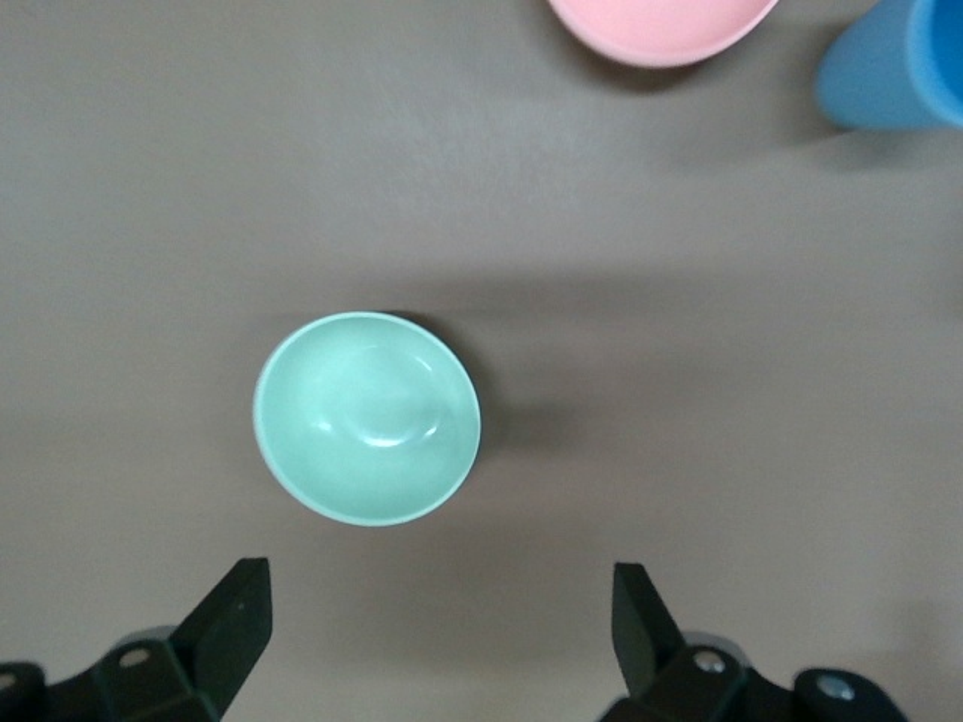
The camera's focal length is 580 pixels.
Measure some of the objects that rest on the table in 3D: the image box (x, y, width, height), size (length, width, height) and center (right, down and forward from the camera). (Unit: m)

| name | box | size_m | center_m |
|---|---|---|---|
| mint green bowl | [253, 311, 229, 215] | [0.134, 0.128, 0.048] | [-0.071, 0.033, 0.376] |

